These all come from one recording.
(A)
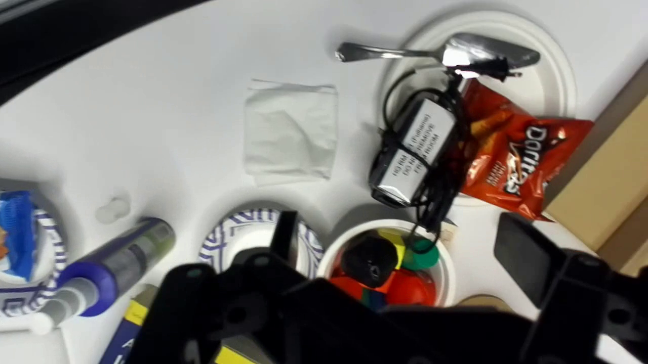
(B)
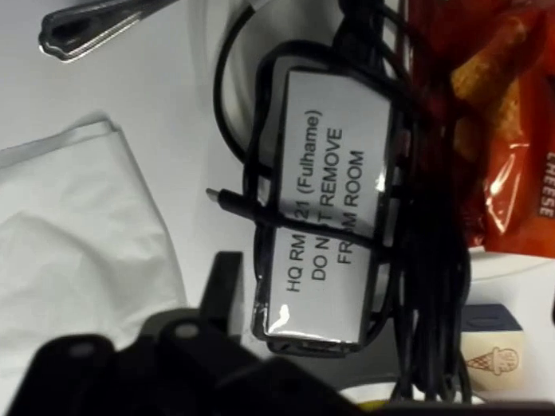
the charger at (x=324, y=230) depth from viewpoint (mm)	230
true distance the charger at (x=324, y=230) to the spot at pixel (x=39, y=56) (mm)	160
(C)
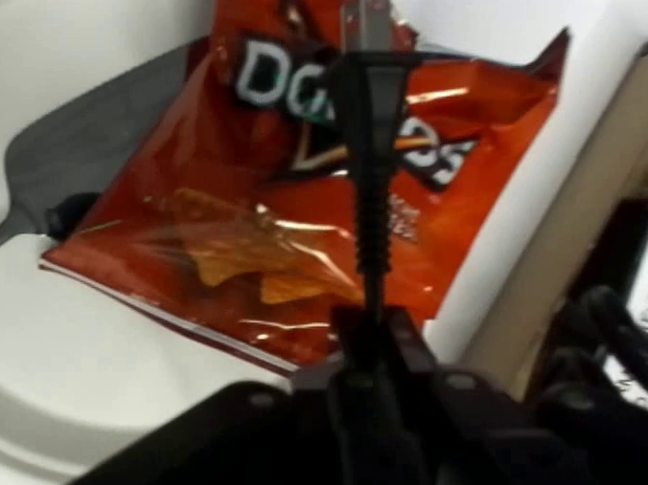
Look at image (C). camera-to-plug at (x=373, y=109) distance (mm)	155
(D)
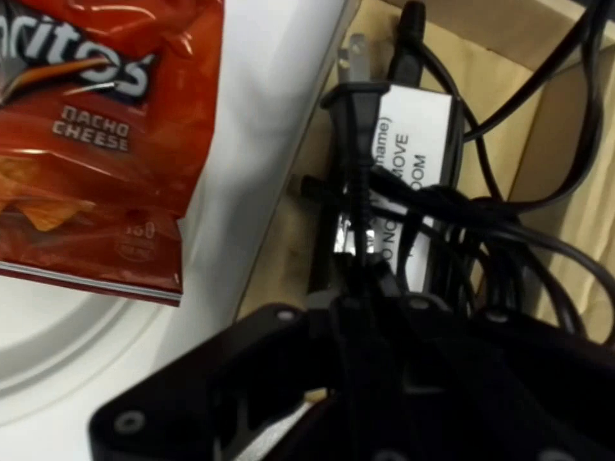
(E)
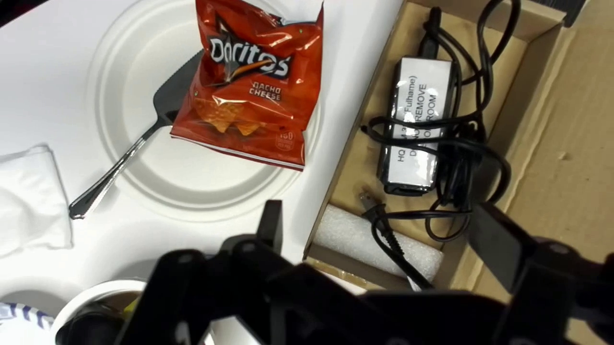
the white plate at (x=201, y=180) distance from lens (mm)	350
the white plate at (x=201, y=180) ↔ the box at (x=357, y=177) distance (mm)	154
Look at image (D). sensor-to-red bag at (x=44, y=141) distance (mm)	156
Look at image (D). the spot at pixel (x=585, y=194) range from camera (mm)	226
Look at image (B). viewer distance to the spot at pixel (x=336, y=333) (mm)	237
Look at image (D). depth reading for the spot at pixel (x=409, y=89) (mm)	203
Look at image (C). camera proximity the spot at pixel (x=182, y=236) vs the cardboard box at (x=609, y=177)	spot at pixel (x=182, y=236)
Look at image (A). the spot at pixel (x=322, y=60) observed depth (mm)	421
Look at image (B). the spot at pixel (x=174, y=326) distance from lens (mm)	115
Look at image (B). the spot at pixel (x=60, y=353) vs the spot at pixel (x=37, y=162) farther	spot at pixel (x=37, y=162)
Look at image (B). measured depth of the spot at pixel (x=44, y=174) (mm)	288
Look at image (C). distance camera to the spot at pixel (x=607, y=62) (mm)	315
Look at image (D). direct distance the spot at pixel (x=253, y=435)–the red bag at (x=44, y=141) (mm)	120
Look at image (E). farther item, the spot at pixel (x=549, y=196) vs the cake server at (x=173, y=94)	cake server at (x=173, y=94)
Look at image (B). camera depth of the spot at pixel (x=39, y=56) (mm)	277
